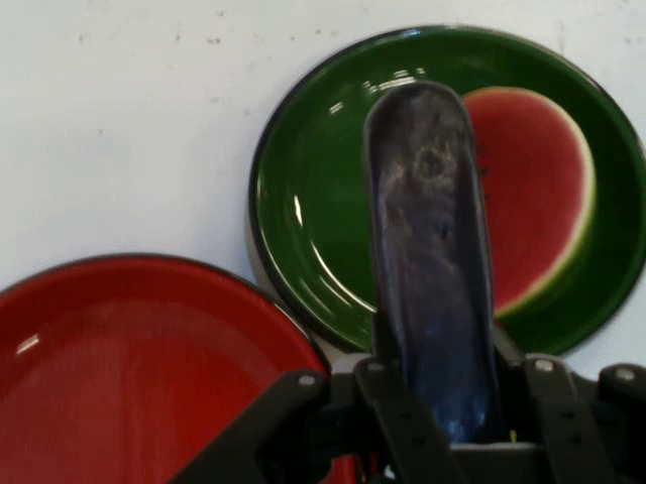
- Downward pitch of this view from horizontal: 67 degrees
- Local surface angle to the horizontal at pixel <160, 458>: 2 degrees
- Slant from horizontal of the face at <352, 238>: 4 degrees
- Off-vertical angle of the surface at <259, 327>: 41 degrees
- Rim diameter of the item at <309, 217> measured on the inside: 0.207 m
